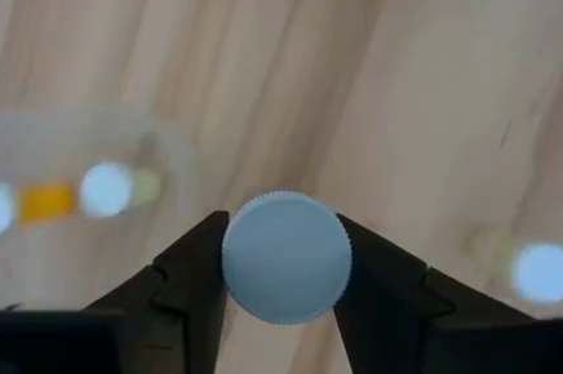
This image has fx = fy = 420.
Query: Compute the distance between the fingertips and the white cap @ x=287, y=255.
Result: around 2.7 centimetres
